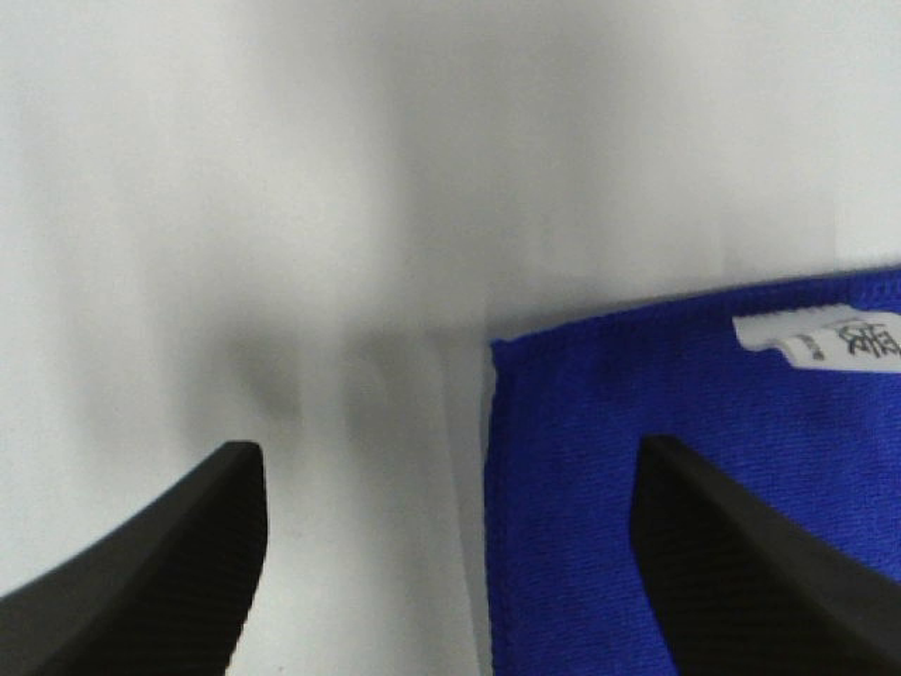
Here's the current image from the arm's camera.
The royal-blue towel located at (808,437): left or right of the hand?
Answer: Right
How far must I push the gripper forward so the fingertips line up with the royal-blue towel located at (808,437)? Give it in meters. No need to be exact.
Answer: 0.04 meters
